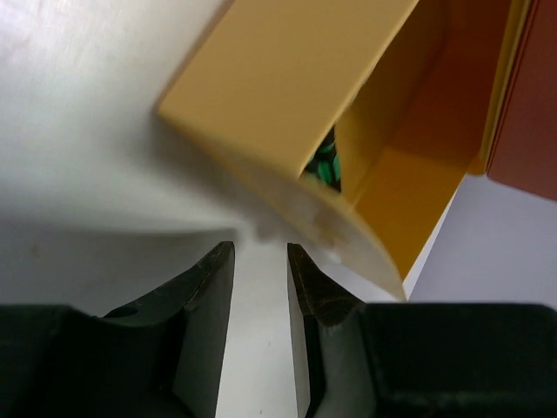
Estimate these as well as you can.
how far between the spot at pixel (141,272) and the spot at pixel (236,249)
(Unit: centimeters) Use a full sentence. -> The segment joining the spot at pixel (141,272) and the spot at pixel (236,249) has a length of 5.2 centimetres.
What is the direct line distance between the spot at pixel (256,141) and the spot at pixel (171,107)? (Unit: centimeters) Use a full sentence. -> The Euclidean distance from the spot at pixel (256,141) to the spot at pixel (171,107) measures 3.7 centimetres.
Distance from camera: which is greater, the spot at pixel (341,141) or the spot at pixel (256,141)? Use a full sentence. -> Of the spot at pixel (341,141) and the spot at pixel (256,141), the camera is farther from the spot at pixel (341,141).
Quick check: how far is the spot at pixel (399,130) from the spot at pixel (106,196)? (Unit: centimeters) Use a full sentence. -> The distance from the spot at pixel (399,130) to the spot at pixel (106,196) is 22.4 centimetres.
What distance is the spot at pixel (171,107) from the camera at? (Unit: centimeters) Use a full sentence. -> Measured from the camera, the spot at pixel (171,107) is 10.3 centimetres away.
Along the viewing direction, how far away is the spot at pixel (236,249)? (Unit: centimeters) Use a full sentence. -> The range from the camera to the spot at pixel (236,249) is 16.9 centimetres.
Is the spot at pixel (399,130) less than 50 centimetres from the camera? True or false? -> True
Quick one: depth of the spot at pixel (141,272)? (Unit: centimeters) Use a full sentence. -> The distance between the lens and the spot at pixel (141,272) is 12.6 centimetres.
